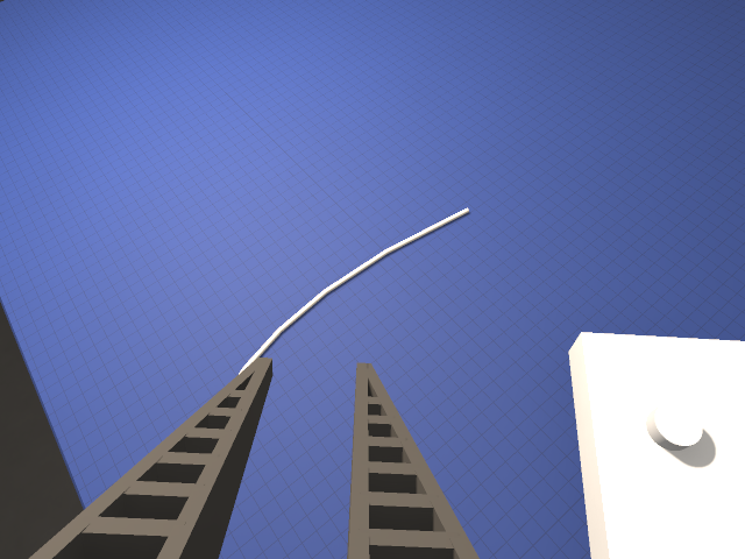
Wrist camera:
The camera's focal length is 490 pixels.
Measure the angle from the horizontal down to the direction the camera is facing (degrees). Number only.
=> 58
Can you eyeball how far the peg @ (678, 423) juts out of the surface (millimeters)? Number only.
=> 10
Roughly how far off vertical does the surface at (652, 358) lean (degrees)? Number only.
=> 90
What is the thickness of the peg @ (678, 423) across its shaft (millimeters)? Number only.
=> 20
